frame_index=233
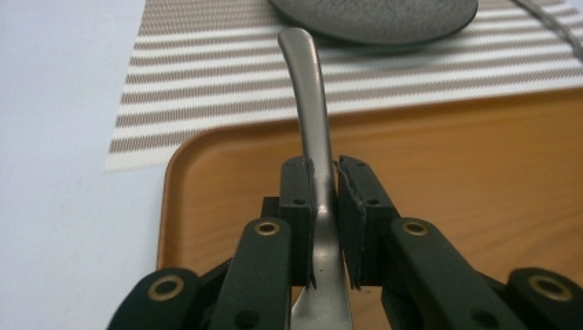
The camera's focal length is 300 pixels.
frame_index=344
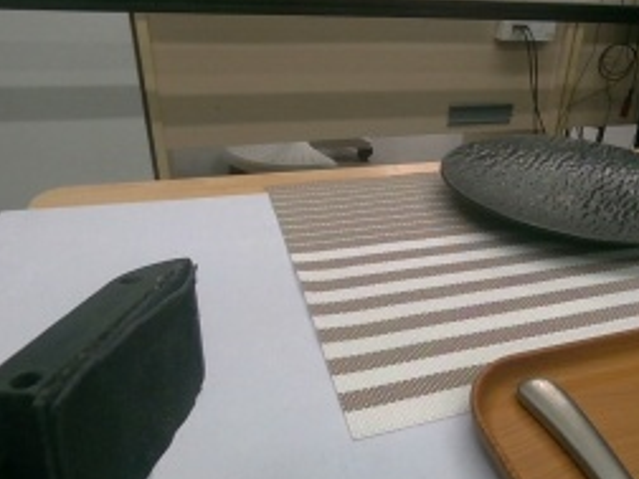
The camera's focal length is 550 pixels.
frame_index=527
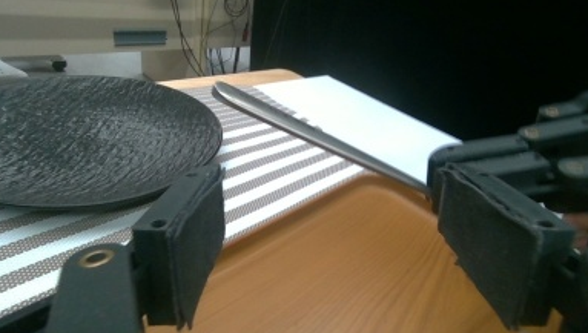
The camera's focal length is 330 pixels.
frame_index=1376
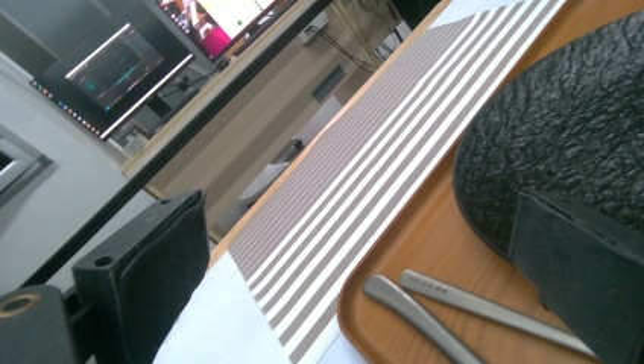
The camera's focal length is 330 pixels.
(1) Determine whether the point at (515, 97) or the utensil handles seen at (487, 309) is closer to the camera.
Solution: The utensil handles seen at (487, 309), it seems.
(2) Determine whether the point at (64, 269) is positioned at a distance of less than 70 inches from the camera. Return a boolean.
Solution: true
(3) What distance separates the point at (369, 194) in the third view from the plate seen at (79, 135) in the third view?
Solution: About 10 inches.
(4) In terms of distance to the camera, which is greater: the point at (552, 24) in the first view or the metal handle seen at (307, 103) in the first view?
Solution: The point at (552, 24) in the first view, it's more distant.
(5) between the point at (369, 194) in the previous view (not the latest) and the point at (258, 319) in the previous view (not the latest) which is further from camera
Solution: I'd go with the point at (369, 194) in the previous view (not the latest).
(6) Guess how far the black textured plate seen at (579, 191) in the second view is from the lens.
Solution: Around 16 inches.
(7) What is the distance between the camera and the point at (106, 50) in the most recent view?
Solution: Maybe 58 inches.
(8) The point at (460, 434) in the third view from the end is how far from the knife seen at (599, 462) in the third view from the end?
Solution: Just about 2 inches.
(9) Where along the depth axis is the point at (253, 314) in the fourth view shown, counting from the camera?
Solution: Close to 12 inches.
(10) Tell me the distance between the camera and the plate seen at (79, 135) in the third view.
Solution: Close to 11 inches.
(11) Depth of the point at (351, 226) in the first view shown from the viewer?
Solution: Somewhere near 3 inches.
